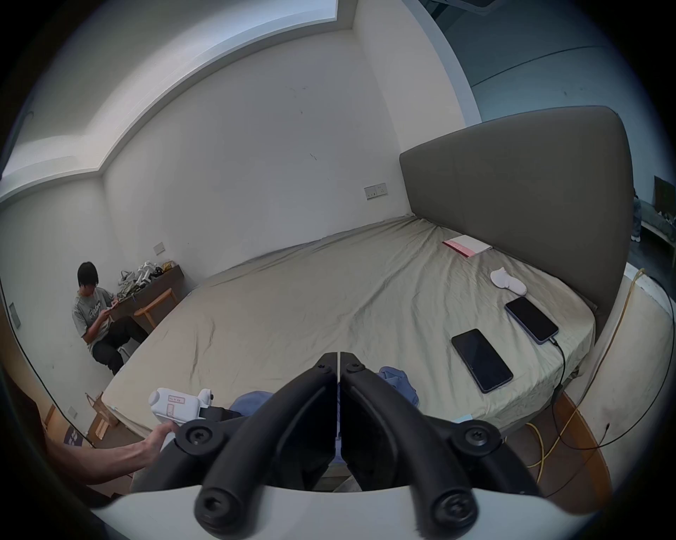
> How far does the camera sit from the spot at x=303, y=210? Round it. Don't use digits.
one hundred fifty-two centimetres
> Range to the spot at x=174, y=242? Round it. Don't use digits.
one hundred fifty-three centimetres
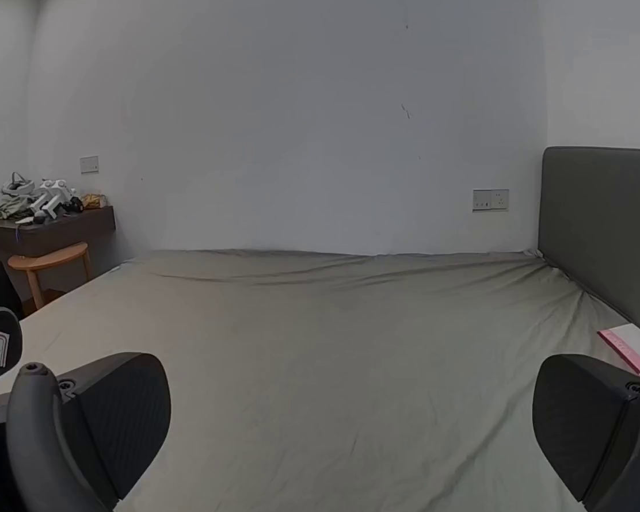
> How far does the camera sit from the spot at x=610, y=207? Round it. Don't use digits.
seventy-four centimetres
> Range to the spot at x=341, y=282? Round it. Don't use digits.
one hundred twenty-two centimetres
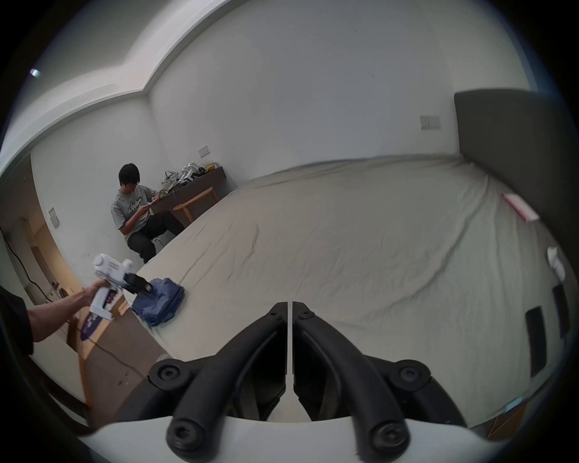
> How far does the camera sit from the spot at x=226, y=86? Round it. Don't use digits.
one hundred fifteen centimetres
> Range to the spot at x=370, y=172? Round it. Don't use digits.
eighty-nine centimetres
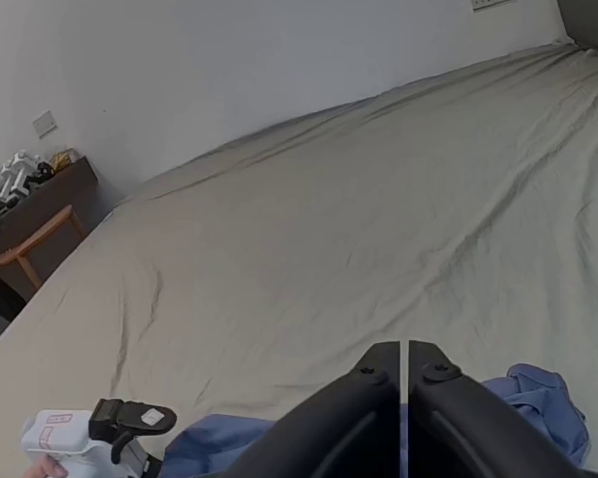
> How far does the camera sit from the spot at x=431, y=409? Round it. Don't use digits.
eight centimetres
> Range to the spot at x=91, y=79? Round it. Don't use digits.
one hundred seventy-two centimetres
